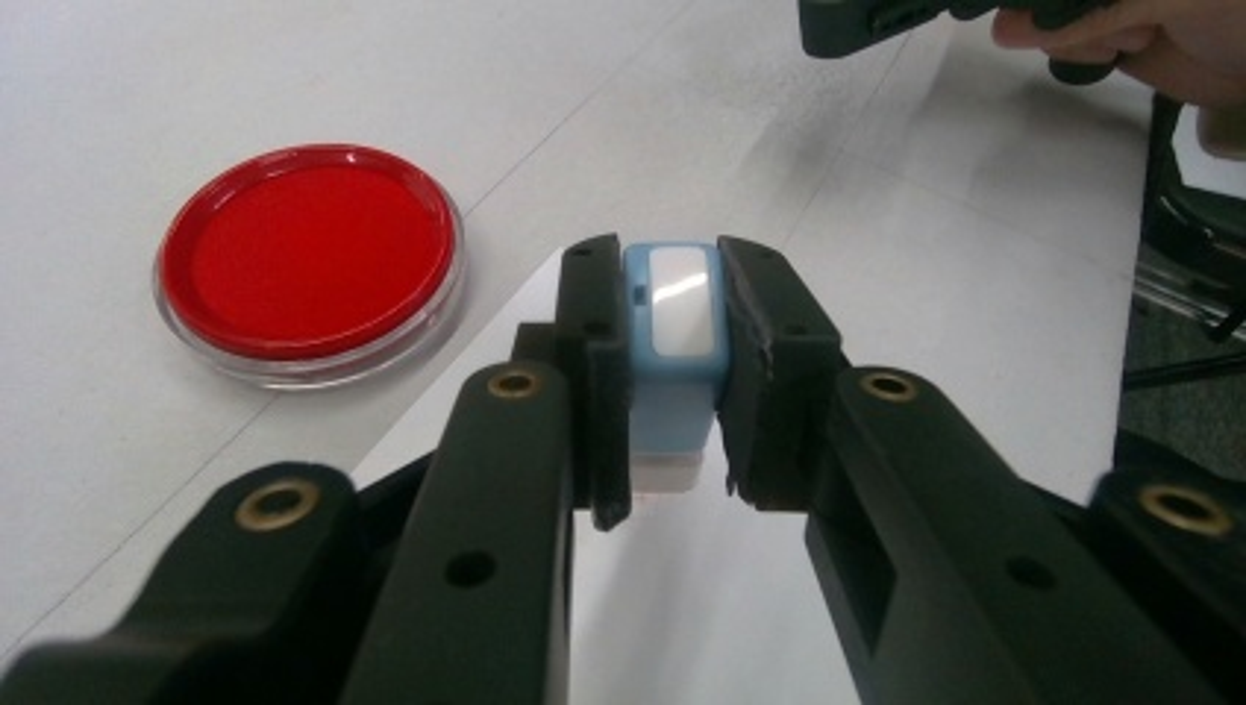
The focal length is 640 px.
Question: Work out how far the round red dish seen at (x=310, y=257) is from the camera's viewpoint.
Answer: 0.173m.

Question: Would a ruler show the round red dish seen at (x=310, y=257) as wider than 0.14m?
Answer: No.

